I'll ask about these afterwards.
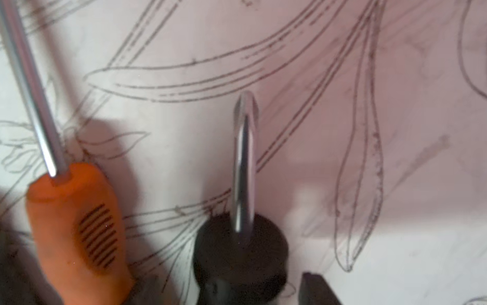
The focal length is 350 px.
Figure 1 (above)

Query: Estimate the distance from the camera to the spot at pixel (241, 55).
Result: Judging by eye, the spot at pixel (241, 55) is 0.082 meters from the camera.
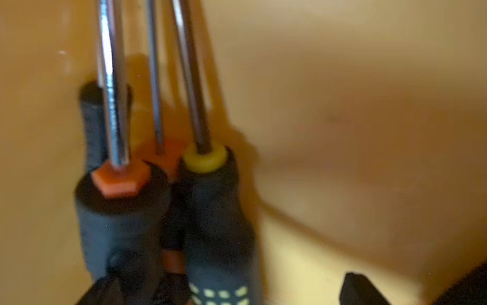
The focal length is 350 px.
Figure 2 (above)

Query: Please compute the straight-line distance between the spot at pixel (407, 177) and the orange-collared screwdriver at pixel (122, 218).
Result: The direct distance between the spot at pixel (407, 177) and the orange-collared screwdriver at pixel (122, 218) works out to 0.079 meters.
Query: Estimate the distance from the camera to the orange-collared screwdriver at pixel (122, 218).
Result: Along the camera's viewing axis, the orange-collared screwdriver at pixel (122, 218) is 0.093 meters out.
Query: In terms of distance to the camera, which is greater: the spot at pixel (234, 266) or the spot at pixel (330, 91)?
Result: Checking the spot at pixel (234, 266) against the spot at pixel (330, 91), the farther from the camera turns out to be the spot at pixel (234, 266).
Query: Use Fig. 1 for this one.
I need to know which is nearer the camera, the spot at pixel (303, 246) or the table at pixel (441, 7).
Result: Looking at the spot at pixel (303, 246) and the table at pixel (441, 7), what sits nearer the lens is the table at pixel (441, 7).
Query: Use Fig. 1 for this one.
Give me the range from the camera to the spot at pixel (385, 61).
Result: Measured from the camera, the spot at pixel (385, 61) is 0.082 meters away.
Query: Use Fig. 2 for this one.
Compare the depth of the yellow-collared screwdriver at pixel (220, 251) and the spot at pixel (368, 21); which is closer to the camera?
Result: Looking at the yellow-collared screwdriver at pixel (220, 251) and the spot at pixel (368, 21), what sits nearer the lens is the spot at pixel (368, 21).
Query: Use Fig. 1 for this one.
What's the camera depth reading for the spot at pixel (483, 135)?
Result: Measured from the camera, the spot at pixel (483, 135) is 0.093 meters away.
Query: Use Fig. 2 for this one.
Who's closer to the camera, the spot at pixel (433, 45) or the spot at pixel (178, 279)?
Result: Looking at the spot at pixel (433, 45) and the spot at pixel (178, 279), what sits nearer the lens is the spot at pixel (433, 45).
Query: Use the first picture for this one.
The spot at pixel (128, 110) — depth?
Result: Along the camera's viewing axis, the spot at pixel (128, 110) is 0.091 meters out.
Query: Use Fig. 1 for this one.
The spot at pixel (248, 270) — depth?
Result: The camera sees the spot at pixel (248, 270) at a depth of 0.091 meters.
